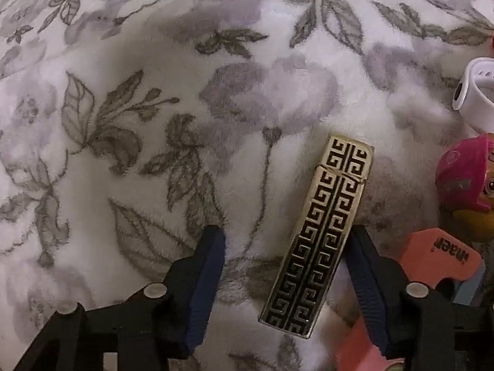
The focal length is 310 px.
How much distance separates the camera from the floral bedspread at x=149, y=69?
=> approx. 0.153 metres
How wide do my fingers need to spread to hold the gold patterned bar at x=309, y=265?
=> approx. 0.019 metres
